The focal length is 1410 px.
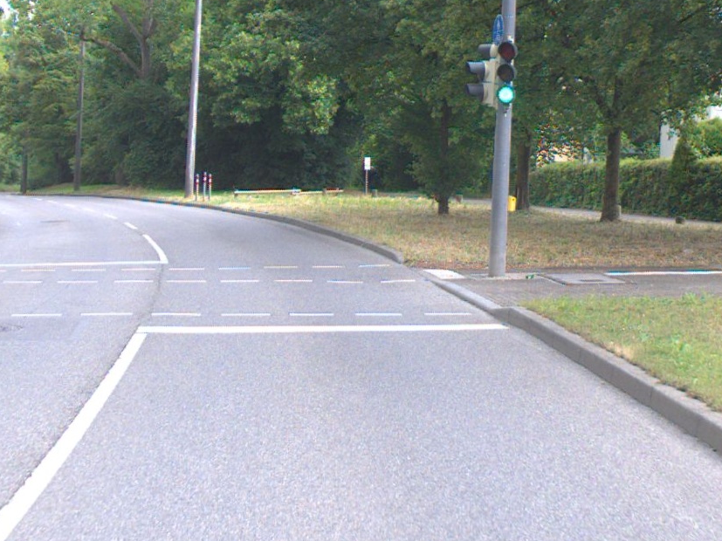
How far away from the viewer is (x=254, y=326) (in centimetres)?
1371

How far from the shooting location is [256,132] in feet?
205

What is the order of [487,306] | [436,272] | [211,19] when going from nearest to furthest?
[487,306] → [436,272] → [211,19]

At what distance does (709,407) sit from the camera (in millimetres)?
8422

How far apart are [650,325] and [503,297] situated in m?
4.52

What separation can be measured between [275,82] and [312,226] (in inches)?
1250

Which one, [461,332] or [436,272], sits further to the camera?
[436,272]

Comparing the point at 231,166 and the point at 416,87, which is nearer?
the point at 416,87

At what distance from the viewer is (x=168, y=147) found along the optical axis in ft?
233

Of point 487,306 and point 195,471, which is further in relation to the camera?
point 487,306

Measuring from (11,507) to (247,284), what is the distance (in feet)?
39.6

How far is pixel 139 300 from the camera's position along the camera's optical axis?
1628cm

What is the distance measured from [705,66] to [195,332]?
410 inches

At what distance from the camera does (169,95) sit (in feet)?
226

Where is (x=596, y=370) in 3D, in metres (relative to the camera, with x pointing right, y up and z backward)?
(1.80, -0.73, -10.78)

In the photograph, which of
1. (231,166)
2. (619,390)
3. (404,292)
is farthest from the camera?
(231,166)

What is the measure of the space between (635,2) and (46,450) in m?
17.2

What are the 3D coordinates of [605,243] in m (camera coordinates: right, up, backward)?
(4.09, 0.44, -23.41)

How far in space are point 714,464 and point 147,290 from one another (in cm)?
1103

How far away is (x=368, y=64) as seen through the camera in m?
29.7

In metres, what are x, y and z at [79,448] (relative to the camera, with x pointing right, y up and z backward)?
(-1.52, -0.92, -7.82)

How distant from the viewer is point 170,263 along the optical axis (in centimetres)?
2226

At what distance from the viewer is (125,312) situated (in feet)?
48.8
